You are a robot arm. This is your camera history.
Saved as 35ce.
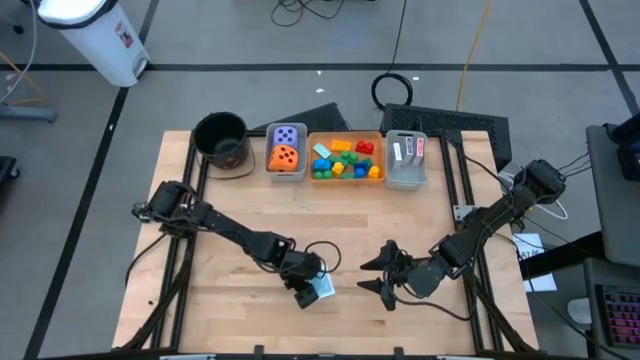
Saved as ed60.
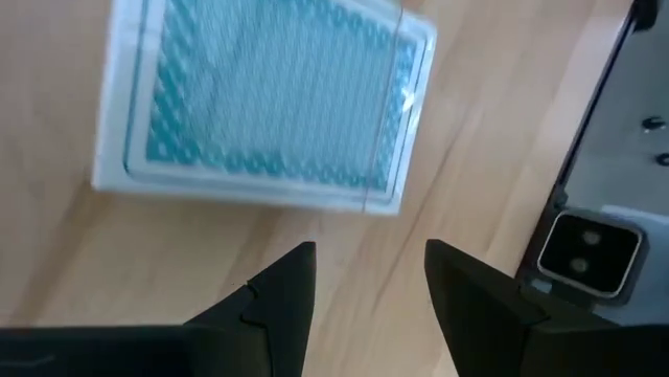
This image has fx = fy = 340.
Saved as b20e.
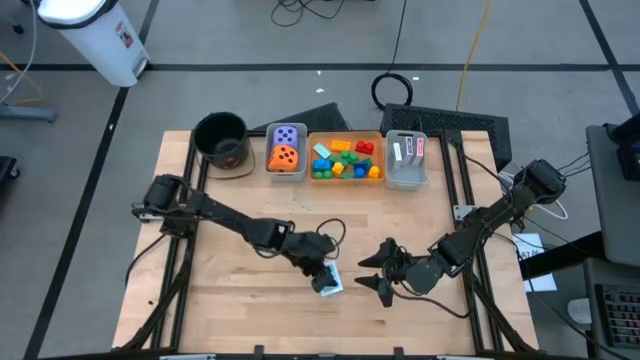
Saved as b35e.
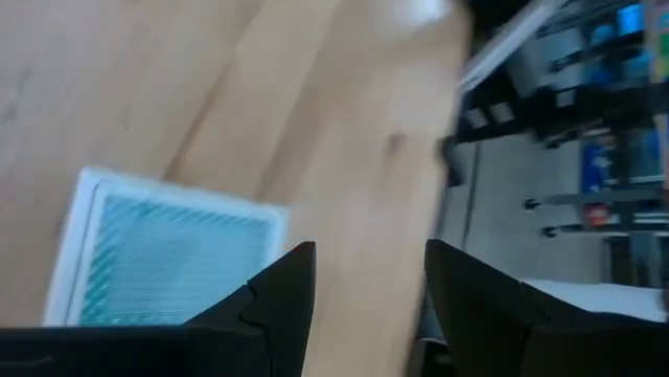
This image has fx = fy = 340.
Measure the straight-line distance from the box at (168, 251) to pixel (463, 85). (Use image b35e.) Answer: 37 centimetres
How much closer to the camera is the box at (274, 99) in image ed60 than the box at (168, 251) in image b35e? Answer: 5 centimetres
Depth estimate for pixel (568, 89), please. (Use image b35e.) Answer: 54 centimetres
